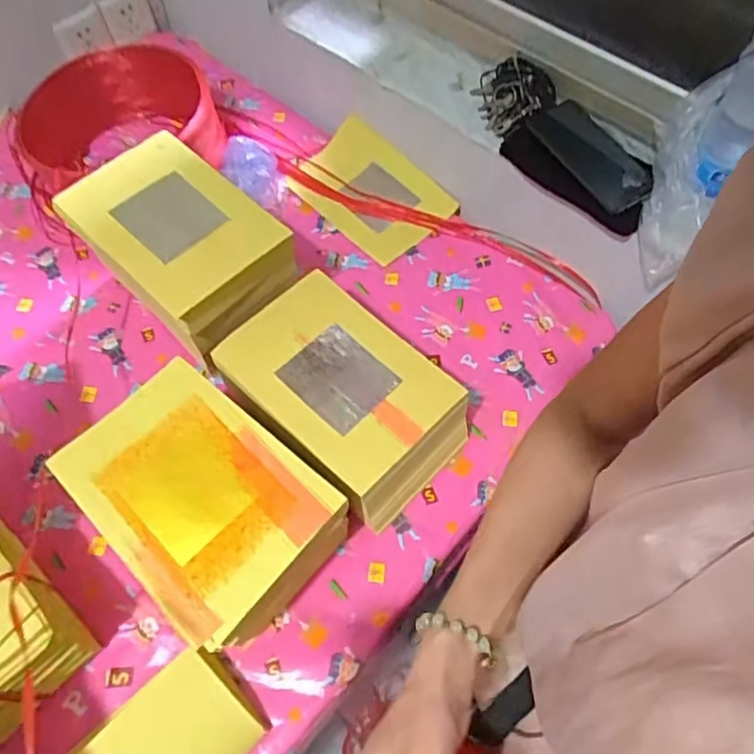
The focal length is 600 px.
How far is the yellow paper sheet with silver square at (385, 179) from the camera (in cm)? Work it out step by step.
Edge pixels: (322, 148), (425, 238)
Actual size ≈ 20.9 cm
Size in pixels = √((425 - 322)² + (238 - 148)²) = 137 px
Depth = focal length · actual size / size in pixels = 600 · 20.9 / 137 = 91.5 cm
